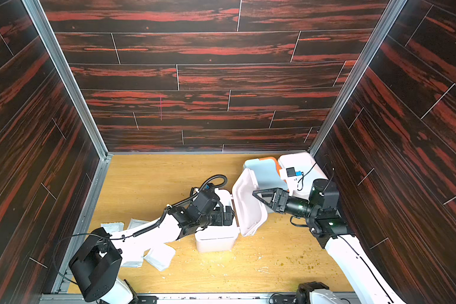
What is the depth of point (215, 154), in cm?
123.1
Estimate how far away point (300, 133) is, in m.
1.168
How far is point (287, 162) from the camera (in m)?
0.990
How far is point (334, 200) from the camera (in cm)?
56.4
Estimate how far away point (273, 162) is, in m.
0.971
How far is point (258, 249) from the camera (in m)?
0.888
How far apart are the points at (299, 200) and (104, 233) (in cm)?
53.6
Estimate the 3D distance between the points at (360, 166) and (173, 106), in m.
0.836
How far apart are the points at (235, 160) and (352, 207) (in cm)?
57.2
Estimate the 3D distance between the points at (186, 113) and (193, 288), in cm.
75.2
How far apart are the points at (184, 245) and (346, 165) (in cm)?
80.3
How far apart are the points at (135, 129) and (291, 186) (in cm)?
80.1
